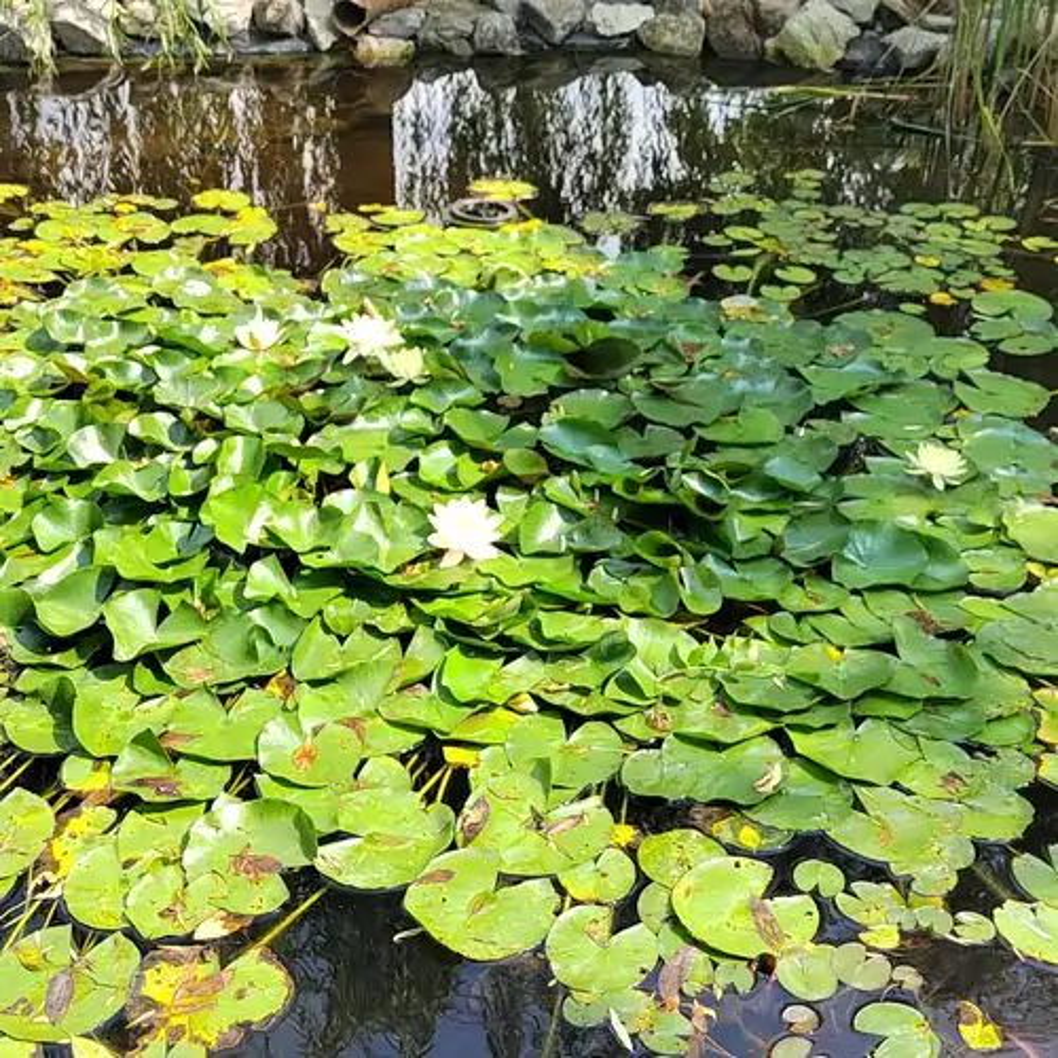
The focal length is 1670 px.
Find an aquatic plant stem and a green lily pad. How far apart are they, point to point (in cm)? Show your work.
Aquatic plant stem: at (288, 921), depth ≈ 234.6 cm
Green lily pad: at (481, 906), depth ≈ 231.2 cm
Gap in the image plane ≈ 27.2 cm
Depth gap = 234.6 − 231.2 = 3.4 cm
Straight-line distance = √(gap in the image plane² + depth gap²) = √(27.2² + 3.4²) = 27.4 cm
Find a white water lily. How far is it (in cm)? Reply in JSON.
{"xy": [464, 530], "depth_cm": 278.2}
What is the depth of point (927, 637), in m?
2.686
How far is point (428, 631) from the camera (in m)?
2.701
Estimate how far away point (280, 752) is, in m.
2.488
